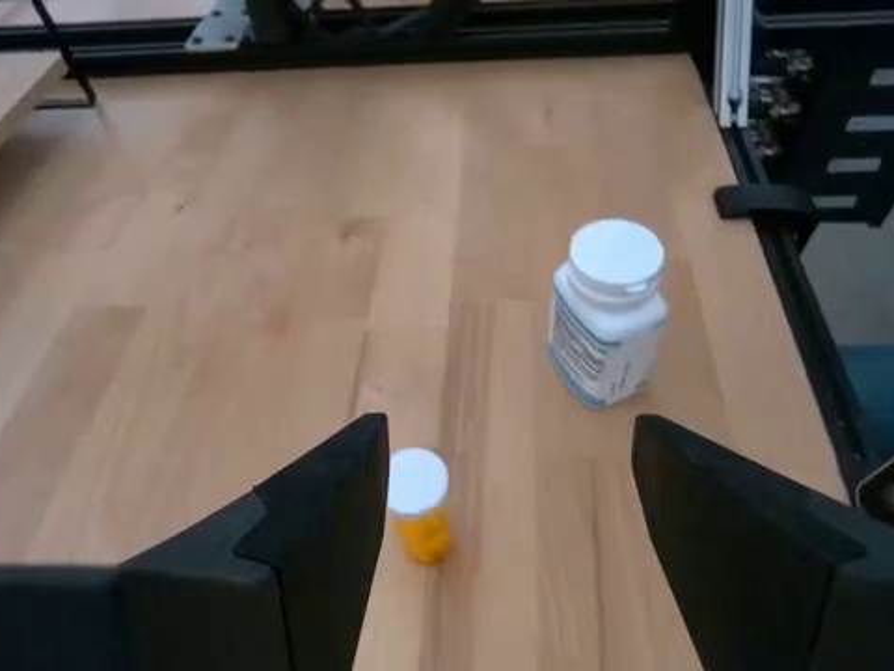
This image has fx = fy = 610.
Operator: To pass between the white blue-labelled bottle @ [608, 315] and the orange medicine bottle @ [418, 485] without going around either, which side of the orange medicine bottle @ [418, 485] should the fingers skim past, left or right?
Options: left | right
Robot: right
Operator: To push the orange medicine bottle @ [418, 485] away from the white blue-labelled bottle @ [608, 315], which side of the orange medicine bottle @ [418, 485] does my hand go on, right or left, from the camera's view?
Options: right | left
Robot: right
